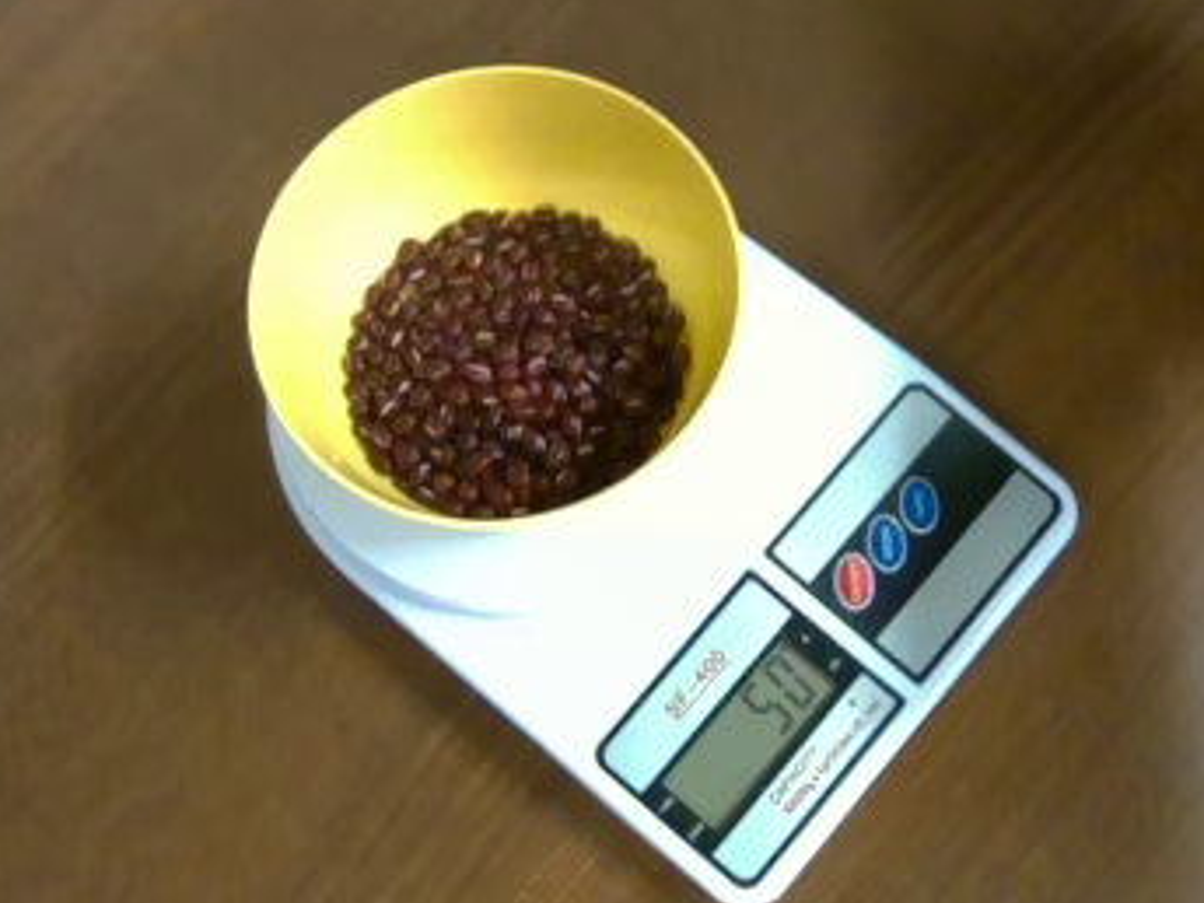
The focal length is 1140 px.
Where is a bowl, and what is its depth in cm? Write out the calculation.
Pixel: (491, 138)
Endpoints: (250, 299), (740, 299)
Apparent span = 740 - 250 = 490 px
Physical span ≈ 11.9 cm
Depth = focal length * physical span / apparent span = 1140 * 11.9 / 490 = 27.7 cm
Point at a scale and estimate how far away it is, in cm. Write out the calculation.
Pixel: (719, 645)
Endpoints: (492, 697), (827, 298)
Apparent span = sqrt((827 - 492)^2 + (697 - 298)^2) = 521 px
Physical span ≈ 15.0 cm
Depth = focal length * physical span / apparent span = 1140 * 15.0 / 521 = 32.8 cm
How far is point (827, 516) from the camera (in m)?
0.317
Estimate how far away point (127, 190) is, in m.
0.385
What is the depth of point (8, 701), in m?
0.346
